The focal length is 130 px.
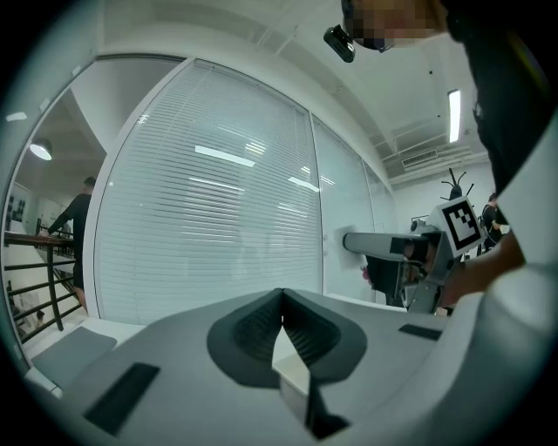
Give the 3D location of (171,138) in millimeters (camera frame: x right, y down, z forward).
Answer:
(-451, -360, 401)

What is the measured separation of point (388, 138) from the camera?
2.00 m

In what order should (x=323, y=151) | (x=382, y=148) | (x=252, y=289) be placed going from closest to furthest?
1. (x=252, y=289)
2. (x=323, y=151)
3. (x=382, y=148)

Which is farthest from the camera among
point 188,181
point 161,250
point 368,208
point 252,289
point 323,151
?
point 368,208

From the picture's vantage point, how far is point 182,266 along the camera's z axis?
1.266ft

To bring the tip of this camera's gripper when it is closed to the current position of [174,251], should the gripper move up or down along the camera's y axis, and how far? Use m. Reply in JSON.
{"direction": "down", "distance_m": 0.043}

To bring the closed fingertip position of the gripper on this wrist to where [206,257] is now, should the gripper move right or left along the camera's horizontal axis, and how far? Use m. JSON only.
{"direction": "left", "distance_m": 0.274}

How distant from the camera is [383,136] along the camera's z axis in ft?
6.63

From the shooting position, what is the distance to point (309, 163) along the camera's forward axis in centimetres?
86.2

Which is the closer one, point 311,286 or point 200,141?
point 200,141

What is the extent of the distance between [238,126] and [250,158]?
8.08 inches

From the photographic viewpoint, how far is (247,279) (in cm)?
51.1

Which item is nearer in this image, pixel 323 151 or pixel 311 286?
pixel 311 286

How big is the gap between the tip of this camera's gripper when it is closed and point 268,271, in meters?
0.49

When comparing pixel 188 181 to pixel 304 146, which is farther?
pixel 304 146

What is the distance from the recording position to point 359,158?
5.130ft

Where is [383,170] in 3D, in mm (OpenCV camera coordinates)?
(2406, -1229, 2438)

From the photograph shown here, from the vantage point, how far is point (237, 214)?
20.98 inches

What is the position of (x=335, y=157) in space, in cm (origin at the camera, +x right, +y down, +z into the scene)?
(53.6, -63.1, 111.4)

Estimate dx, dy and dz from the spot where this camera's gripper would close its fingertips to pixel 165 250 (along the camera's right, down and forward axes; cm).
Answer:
(-39.4, 3.9, 25.1)

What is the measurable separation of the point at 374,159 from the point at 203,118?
2.85m

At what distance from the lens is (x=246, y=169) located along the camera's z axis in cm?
58.5

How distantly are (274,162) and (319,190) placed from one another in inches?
14.57

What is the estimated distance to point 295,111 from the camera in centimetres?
90.6

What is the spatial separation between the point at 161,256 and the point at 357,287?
4.558 ft

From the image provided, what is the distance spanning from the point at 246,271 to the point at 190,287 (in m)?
0.22

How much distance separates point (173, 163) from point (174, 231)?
0.27 meters
